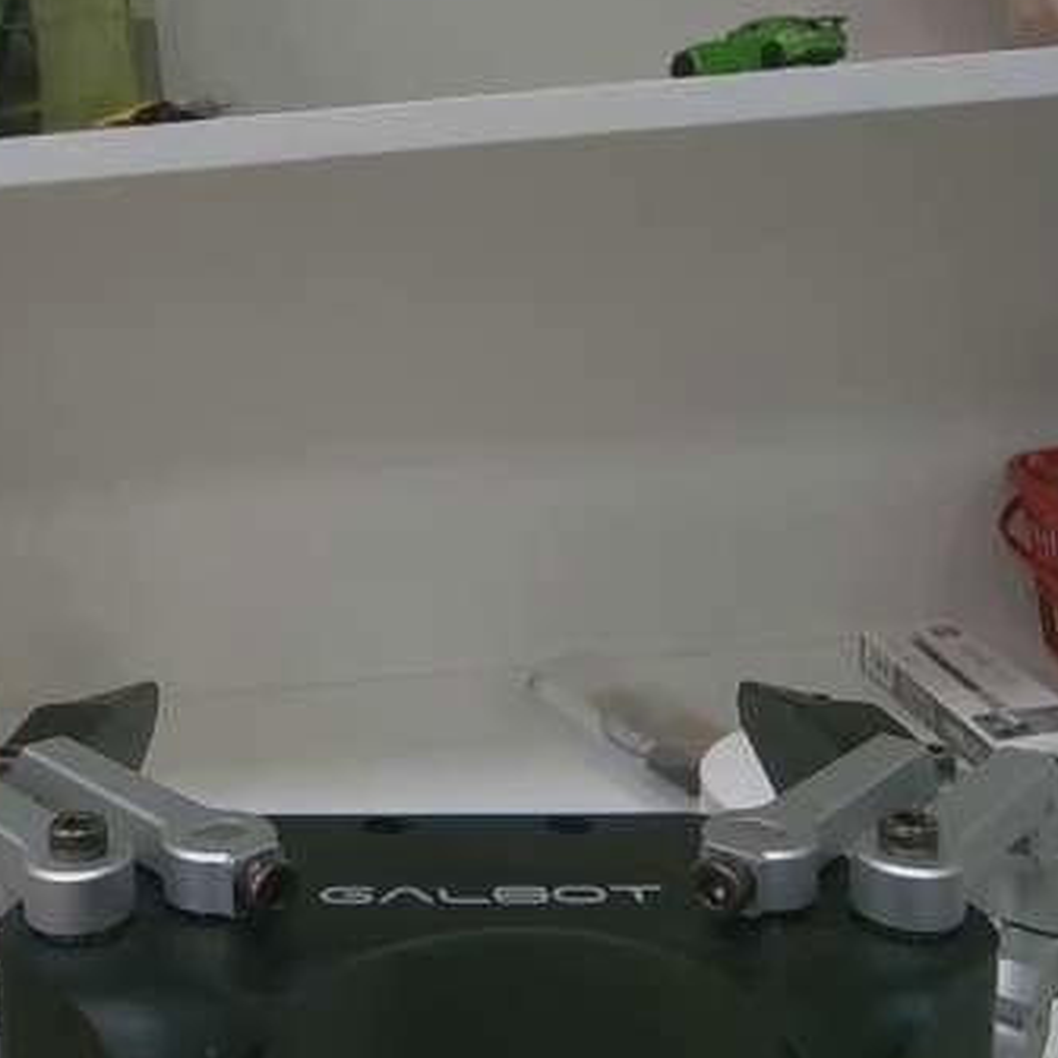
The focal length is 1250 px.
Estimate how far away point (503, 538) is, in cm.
76.1
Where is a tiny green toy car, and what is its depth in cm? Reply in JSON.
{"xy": [784, 39], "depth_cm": 52.9}
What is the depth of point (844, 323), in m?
0.731
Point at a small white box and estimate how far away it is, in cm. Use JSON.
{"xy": [967, 696], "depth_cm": 64.7}
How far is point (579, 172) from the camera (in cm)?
70.9
